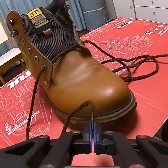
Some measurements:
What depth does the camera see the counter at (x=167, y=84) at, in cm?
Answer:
24.5 cm
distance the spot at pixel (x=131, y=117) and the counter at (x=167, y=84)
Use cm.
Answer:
9.7 cm
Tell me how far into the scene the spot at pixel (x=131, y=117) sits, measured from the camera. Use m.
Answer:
0.218 m
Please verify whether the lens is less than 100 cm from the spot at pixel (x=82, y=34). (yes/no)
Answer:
no
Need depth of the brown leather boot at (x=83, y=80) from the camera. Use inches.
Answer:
8.6 in
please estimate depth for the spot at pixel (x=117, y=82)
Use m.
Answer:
0.202 m
